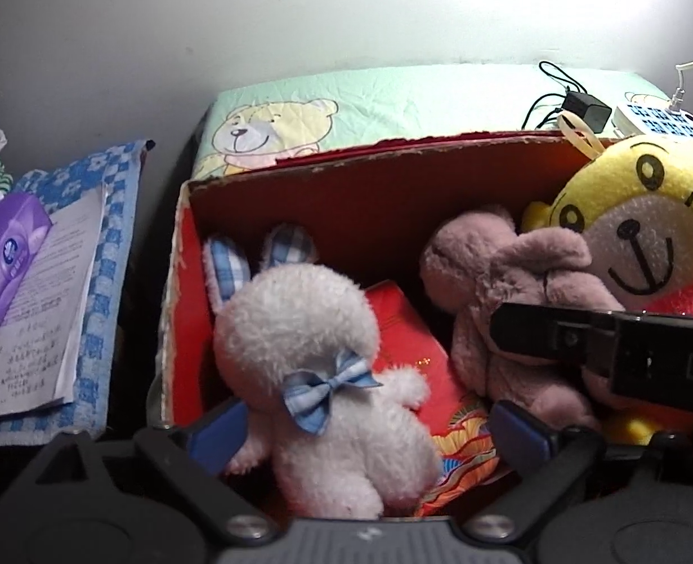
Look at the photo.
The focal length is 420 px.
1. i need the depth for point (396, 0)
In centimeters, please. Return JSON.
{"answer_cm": 49.7}
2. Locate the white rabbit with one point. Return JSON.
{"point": [327, 377]}
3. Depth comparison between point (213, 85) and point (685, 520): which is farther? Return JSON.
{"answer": "point (213, 85)"}
